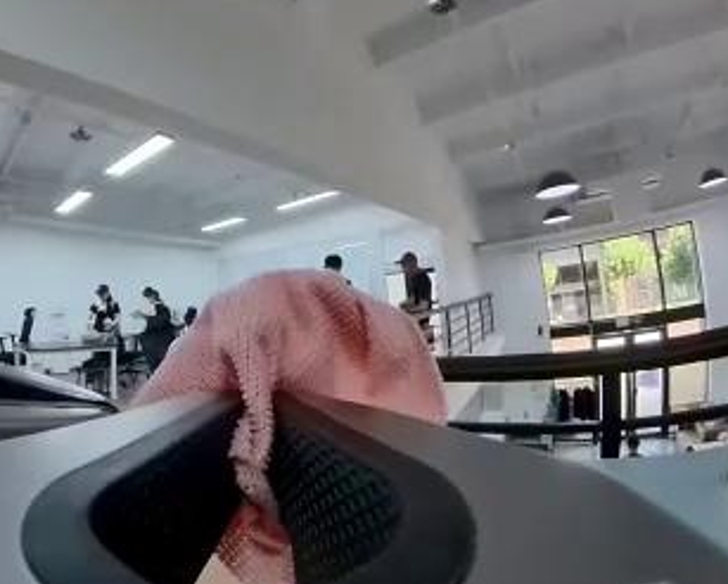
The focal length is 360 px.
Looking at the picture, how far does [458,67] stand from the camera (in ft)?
14.004

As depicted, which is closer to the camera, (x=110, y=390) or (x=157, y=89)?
(x=157, y=89)

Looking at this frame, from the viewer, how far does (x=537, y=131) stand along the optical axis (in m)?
5.767

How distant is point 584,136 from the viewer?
6.182 metres

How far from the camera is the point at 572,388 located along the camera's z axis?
8440 millimetres

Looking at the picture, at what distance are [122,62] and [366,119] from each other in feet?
8.715

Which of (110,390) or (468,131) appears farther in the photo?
(468,131)

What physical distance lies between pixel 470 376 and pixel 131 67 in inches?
75.80

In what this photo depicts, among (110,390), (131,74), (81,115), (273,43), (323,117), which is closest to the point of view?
(131,74)

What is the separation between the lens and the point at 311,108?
8.347 ft

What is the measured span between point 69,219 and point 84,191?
131.4cm

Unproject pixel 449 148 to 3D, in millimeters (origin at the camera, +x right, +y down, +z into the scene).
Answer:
(1669, -2558, 6445)

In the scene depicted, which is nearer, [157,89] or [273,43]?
[157,89]

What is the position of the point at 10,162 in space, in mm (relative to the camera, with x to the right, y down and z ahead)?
(-5336, -1785, 3511)

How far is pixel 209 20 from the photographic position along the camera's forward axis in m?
1.589

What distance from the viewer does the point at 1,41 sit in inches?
25.54

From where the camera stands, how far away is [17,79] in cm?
82.8

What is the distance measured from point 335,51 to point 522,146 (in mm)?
4494

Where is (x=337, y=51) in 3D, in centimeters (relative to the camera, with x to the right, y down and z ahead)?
(-14.0, -231.4, 302.3)

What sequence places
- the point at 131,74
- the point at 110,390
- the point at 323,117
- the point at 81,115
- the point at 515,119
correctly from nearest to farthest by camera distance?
the point at 131,74, the point at 323,117, the point at 81,115, the point at 110,390, the point at 515,119

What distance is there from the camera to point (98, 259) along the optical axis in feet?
18.840

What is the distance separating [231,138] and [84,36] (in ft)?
3.299

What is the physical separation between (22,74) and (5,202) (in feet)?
19.259
